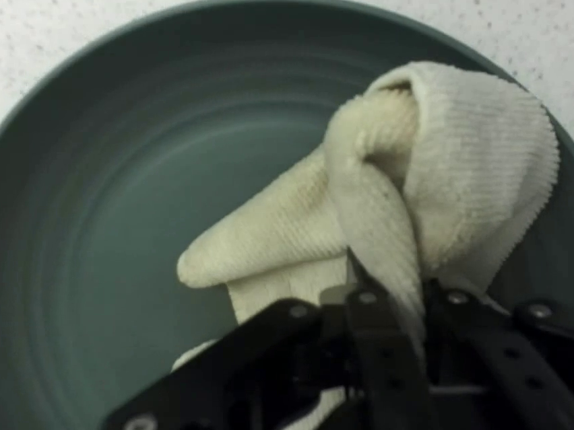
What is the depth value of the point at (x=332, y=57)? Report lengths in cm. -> I'd estimate 17.2 centimetres.
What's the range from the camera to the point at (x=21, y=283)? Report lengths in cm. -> 20.6 centimetres.
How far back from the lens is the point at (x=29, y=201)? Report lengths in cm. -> The camera is 19.7 centimetres from the point at (x=29, y=201).
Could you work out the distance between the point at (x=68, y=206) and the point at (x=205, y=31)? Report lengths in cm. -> That's roughly 9.3 centimetres.
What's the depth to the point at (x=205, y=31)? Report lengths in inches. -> Somewhere near 6.4 inches.
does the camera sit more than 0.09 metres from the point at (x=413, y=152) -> yes
